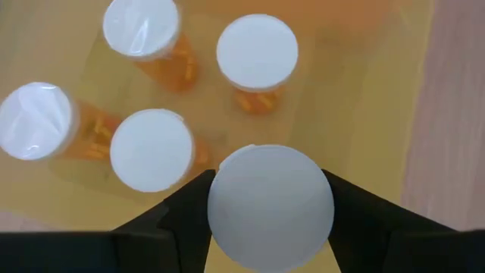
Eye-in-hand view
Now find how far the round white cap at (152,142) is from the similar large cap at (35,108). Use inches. 2.8
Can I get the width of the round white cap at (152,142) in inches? 1.7
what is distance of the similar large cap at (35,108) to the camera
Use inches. 5.2
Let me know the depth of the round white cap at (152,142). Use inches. 4.9
